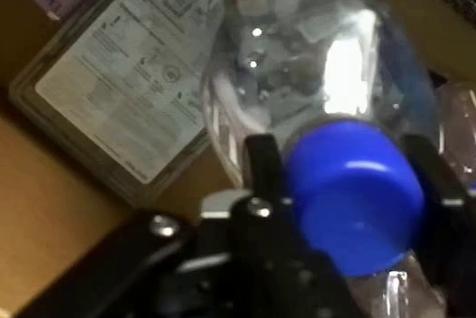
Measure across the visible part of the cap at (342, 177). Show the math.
True size ≈ 3.5 cm
Endpoints: (314, 129), (394, 263)
Apparent size = √((394 − 314)² + (263 − 129)²) = 156 px
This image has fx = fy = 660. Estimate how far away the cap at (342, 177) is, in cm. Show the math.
Distance from the camera = focal length × true size / apparent size = 660 × 3.5 / 156 = 14.8 cm
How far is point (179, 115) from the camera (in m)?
0.356
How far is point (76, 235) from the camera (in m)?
0.308
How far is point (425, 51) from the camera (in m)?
0.369
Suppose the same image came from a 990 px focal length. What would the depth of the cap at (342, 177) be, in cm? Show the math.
Distance from the camera = focal length × true size / apparent size = 990 × 3.5 / 156 = 22.2 cm
